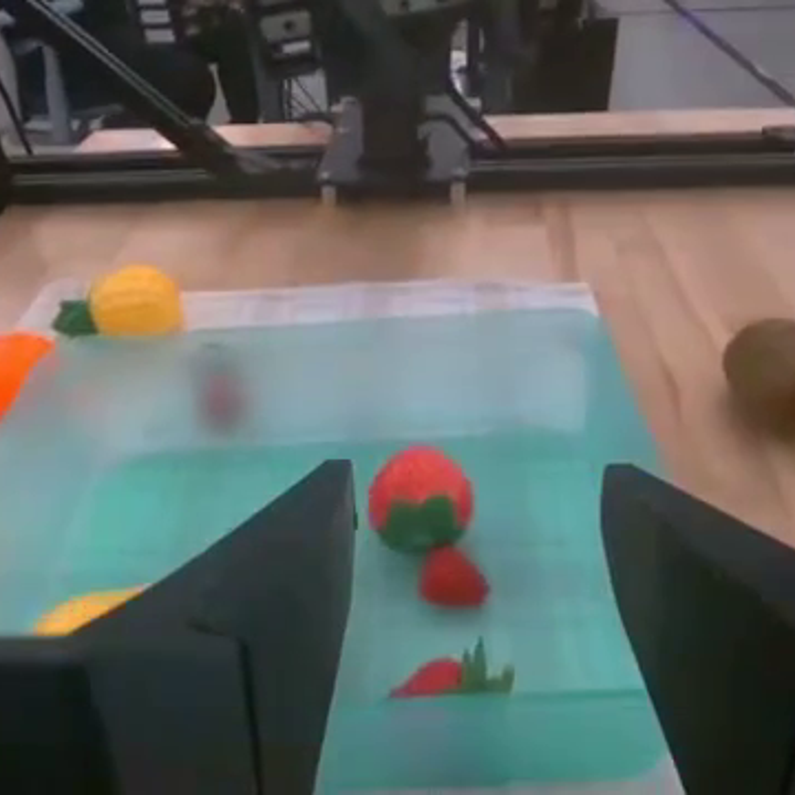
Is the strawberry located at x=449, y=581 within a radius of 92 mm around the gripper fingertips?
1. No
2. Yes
1.
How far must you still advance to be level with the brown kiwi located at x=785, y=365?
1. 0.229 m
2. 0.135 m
1.
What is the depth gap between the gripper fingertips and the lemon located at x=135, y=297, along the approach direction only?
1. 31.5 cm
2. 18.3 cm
1.
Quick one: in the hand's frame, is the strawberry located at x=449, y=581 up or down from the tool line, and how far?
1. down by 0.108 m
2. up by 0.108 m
1.
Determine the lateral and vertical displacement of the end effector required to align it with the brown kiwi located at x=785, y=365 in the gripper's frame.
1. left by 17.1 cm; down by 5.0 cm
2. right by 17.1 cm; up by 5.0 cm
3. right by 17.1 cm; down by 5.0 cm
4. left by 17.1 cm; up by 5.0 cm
3.
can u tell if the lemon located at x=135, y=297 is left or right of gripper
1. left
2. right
1.
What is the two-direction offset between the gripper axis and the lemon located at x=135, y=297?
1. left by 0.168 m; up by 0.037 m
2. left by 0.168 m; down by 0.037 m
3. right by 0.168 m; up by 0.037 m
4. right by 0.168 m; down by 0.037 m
2.
